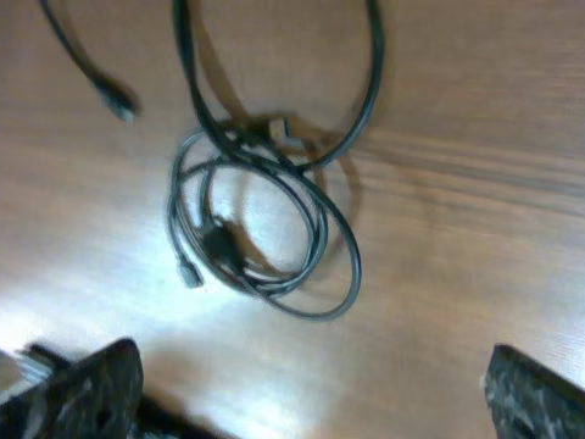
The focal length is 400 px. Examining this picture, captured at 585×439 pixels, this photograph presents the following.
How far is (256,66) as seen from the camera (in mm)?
254

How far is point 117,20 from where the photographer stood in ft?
0.99

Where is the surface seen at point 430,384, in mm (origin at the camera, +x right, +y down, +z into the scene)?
(98, 117, 273)

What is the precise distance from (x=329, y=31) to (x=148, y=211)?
228 millimetres

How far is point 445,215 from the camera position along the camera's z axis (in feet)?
0.74

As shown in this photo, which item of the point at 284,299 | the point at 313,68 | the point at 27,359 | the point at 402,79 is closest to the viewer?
the point at 402,79

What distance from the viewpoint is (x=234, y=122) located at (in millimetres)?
279

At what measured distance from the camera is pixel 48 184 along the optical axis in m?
0.43

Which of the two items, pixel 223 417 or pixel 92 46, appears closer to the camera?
pixel 92 46

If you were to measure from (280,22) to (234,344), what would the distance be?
0.894 feet

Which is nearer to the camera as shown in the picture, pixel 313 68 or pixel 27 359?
pixel 313 68

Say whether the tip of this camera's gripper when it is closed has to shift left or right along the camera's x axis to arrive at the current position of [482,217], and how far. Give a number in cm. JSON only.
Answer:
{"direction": "right", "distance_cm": 10.0}

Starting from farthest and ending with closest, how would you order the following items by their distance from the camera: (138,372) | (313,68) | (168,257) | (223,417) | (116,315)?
(116,315), (223,417), (168,257), (313,68), (138,372)

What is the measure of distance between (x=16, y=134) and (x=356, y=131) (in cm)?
38.5

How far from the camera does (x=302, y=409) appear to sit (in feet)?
1.16

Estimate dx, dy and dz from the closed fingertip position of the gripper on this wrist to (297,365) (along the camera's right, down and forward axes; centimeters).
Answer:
(-0.1, 8.9, 24.0)

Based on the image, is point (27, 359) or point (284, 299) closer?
point (284, 299)

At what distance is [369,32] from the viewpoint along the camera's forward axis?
0.21 meters

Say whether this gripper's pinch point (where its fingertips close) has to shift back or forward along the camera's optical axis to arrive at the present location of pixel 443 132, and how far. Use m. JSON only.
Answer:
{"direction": "forward", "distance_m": 0.115}

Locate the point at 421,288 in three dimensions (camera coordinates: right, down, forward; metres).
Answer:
(0.083, 0.044, 0.250)

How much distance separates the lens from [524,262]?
21.1 cm

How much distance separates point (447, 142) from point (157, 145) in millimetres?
226

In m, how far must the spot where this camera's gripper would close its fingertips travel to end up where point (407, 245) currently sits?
0.17

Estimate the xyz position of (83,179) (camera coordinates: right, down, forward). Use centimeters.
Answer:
(-20.3, -3.9, 39.7)

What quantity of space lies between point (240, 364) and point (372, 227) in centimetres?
20.5

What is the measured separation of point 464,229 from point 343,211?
77 millimetres

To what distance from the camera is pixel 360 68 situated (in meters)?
0.22
